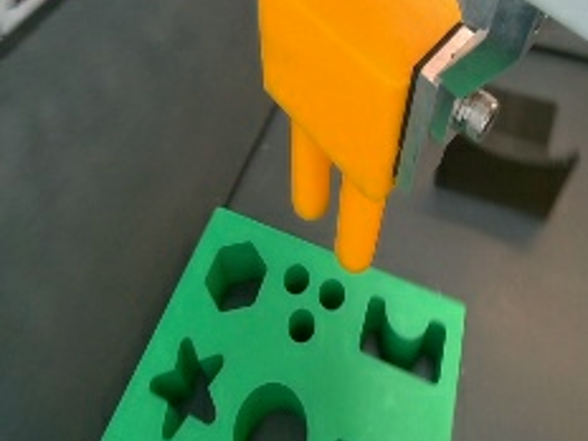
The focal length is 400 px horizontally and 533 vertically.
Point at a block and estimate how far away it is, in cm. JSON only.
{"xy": [262, 325], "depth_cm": 31.7}
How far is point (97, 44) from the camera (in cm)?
36.6
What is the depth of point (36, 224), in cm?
31.0
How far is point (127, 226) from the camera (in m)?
0.357
